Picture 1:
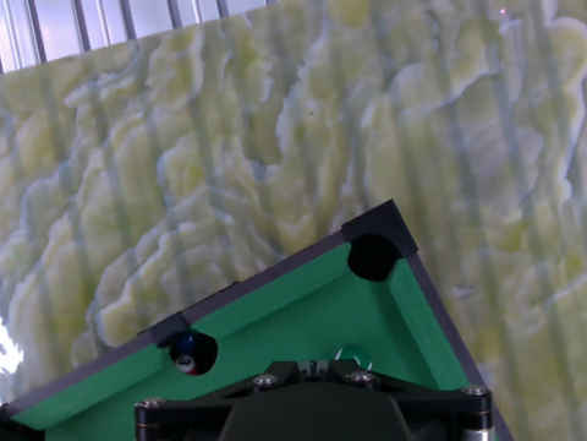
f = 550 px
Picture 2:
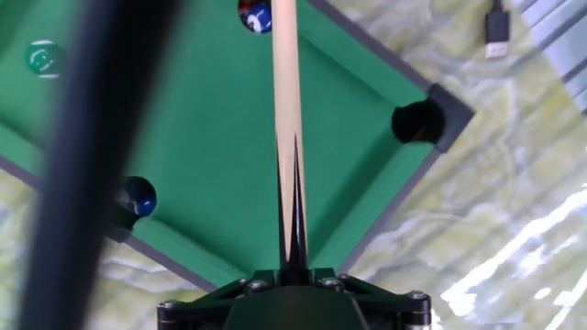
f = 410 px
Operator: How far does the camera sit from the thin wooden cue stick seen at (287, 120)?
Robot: 16.4 cm
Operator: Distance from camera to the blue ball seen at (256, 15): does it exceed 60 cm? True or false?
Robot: False
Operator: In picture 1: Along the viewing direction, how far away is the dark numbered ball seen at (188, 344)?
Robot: 42.3 cm
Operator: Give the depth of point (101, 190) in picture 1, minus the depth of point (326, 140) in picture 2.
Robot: 15.3 cm
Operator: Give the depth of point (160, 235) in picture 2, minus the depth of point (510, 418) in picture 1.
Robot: -11.6 cm
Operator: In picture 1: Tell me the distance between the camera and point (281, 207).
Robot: 45.1 cm
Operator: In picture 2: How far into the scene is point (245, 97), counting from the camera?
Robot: 31.0 cm
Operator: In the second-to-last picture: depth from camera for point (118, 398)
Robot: 41.0 cm
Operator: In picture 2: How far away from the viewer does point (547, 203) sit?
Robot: 40.4 cm
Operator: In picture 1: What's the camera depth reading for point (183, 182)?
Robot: 46.3 cm
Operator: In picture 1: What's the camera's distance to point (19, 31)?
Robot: 48.4 cm
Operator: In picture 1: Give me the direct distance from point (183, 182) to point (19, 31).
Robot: 19.4 cm
